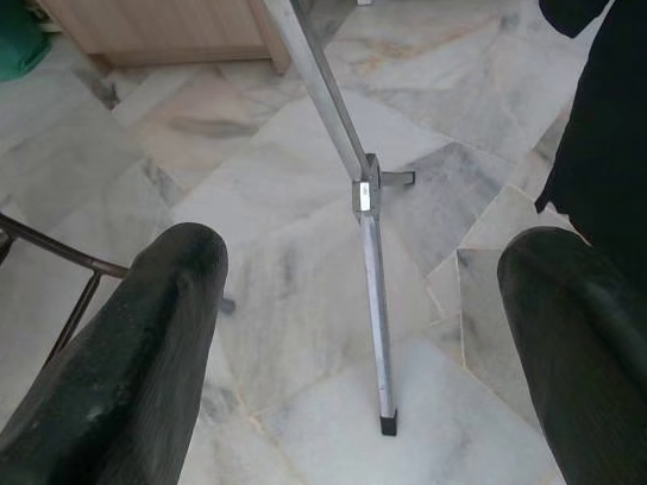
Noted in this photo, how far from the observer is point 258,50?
1.103 metres

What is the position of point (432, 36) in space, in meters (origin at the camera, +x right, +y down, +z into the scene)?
(0.250, -0.473, 1.073)

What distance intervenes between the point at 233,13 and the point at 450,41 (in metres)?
0.481

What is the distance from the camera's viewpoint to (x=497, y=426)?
0.674 meters

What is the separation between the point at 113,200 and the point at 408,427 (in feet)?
2.566

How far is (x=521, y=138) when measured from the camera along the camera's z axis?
891 millimetres

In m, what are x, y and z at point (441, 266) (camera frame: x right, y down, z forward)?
(0.203, 0.043, 0.813)

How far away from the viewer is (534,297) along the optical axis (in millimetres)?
88

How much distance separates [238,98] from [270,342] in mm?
620

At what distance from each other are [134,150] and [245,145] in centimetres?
28.3

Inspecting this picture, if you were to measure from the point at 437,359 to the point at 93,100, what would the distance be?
109.8 centimetres

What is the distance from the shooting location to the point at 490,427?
26.58 inches

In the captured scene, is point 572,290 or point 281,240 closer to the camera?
point 572,290

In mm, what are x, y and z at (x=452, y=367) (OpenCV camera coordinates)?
(198, 193, 727)

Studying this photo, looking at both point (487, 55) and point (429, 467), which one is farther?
point (487, 55)

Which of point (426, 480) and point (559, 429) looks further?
point (426, 480)

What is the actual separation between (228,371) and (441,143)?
1.928 feet

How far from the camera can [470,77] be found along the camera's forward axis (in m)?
0.989

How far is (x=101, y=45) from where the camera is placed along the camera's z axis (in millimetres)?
1184

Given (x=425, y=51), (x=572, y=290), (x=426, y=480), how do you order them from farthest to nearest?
(x=425, y=51)
(x=426, y=480)
(x=572, y=290)

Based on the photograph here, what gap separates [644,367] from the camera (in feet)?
0.203

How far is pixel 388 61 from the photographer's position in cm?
107.6

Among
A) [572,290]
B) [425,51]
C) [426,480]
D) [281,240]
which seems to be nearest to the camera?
[572,290]
